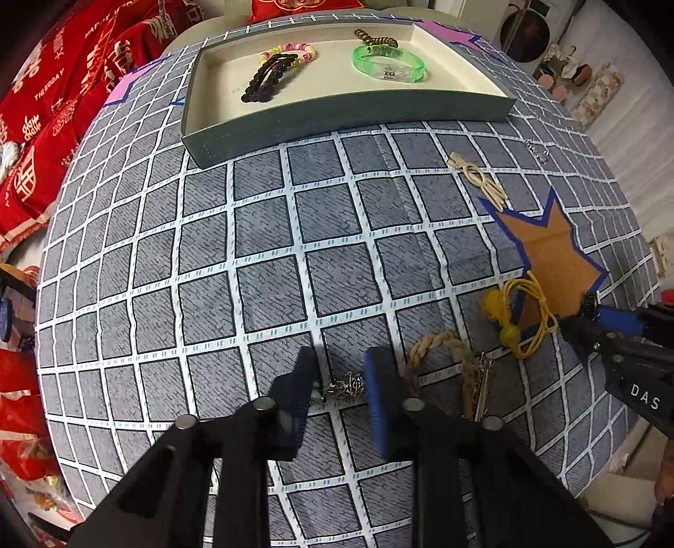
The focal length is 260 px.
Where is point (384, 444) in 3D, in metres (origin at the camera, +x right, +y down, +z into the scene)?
(0.013, 0.045, 0.065)

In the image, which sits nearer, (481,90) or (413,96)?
(413,96)

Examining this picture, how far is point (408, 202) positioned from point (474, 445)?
13.7cm

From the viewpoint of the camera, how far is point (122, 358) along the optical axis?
120mm

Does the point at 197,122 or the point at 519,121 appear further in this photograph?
the point at 519,121

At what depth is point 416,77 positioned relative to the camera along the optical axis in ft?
0.622

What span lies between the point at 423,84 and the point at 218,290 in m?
0.265

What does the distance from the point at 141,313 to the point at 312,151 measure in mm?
157

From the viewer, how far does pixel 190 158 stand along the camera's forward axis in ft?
0.527

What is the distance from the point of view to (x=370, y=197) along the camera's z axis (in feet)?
0.500

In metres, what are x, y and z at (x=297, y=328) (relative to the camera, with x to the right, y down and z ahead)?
(-0.022, 0.020, 0.130)

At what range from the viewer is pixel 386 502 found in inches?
4.18

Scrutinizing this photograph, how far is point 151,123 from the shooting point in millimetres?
176

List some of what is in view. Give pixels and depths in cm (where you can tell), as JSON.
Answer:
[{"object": "checked cloth", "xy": [252, 252], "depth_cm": 14.0}, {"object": "green bangle", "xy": [389, 62]}, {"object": "brown scrunchie", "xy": [375, 39]}, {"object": "grey-green tray", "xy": [337, 122], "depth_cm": 16.0}, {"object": "black hair clip", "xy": [266, 78], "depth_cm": 17.3}, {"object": "beaded bracelet", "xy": [307, 57]}]

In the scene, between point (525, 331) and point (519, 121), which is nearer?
point (525, 331)

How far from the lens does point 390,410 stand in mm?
74

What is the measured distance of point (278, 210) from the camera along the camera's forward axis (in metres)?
0.149

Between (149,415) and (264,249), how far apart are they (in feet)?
0.416
